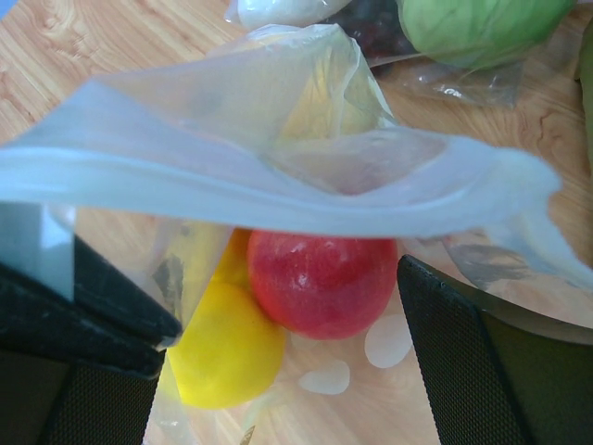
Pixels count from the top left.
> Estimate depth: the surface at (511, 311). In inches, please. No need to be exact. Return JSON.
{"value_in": 4}
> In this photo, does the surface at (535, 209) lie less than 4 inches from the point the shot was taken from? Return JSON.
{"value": false}
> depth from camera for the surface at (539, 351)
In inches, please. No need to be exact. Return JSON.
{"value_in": 3}
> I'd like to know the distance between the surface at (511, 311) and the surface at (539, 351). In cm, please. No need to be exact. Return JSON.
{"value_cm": 3}
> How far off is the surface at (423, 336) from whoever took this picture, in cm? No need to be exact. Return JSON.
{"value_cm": 12}
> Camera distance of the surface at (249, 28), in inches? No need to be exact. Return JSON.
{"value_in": 10}
